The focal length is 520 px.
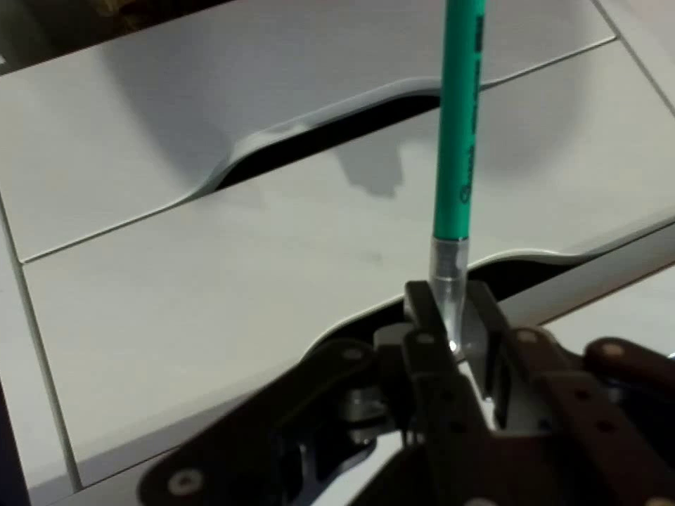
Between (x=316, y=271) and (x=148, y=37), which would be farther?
(x=148, y=37)

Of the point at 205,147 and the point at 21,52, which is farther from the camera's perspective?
the point at 21,52

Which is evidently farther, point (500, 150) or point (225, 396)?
point (500, 150)

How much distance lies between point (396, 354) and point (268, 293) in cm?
11.7

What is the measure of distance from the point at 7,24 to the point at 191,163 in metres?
0.146

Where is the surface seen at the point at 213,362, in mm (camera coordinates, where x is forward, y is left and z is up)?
(225, 54, -48)

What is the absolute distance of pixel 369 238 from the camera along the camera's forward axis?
244 millimetres

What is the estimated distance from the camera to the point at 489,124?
26.6cm

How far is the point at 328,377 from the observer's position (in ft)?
0.359

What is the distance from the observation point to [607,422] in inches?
3.45

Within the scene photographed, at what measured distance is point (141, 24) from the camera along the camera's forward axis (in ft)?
1.010

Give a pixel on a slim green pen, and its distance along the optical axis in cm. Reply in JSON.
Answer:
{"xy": [459, 126], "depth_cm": 14.7}

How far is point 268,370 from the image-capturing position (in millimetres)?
224

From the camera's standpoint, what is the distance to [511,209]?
24.9 centimetres

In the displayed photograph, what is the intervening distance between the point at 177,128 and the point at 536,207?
18.5cm

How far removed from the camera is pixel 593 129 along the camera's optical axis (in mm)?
264

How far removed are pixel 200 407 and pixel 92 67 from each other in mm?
190

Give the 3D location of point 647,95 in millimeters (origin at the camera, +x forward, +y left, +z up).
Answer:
(270, -165, 84)
